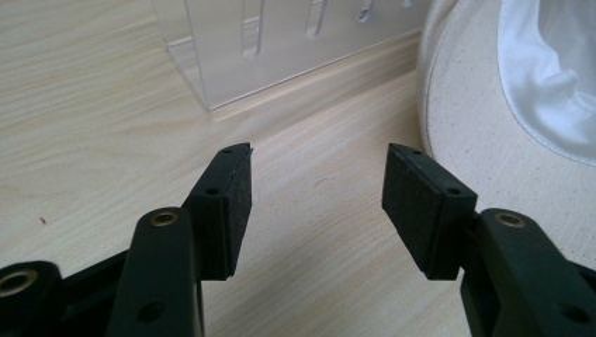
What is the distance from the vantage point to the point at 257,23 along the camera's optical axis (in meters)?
0.145

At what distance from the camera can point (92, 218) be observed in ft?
0.443

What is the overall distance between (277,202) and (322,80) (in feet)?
0.298

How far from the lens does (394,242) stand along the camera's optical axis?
0.144 meters

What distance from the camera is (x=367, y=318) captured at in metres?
0.125

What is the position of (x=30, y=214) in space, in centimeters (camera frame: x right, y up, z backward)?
(-11.8, -2.0, -13.3)

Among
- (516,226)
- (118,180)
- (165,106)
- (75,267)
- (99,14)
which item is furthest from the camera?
(99,14)

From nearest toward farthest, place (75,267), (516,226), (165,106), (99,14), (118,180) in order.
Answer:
1. (516,226)
2. (75,267)
3. (118,180)
4. (165,106)
5. (99,14)

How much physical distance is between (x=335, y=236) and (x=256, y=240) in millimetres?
36

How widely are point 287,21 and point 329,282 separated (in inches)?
5.01

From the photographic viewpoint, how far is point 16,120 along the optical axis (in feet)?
0.517

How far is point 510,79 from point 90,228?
0.730ft

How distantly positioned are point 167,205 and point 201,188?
0.076 metres

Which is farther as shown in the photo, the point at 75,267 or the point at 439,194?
the point at 75,267

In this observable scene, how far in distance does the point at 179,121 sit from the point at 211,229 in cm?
11.1

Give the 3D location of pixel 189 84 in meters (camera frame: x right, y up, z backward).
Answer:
(-0.065, 0.050, -0.182)

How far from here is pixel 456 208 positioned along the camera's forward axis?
0.246ft

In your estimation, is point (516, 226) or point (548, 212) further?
point (548, 212)

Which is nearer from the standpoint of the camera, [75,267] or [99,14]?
[75,267]

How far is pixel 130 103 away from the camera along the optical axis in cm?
17.1

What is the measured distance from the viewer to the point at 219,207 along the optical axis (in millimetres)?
73

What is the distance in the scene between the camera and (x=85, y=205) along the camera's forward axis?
13.8 centimetres

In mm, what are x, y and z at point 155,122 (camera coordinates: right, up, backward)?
(-78, 25, -166)
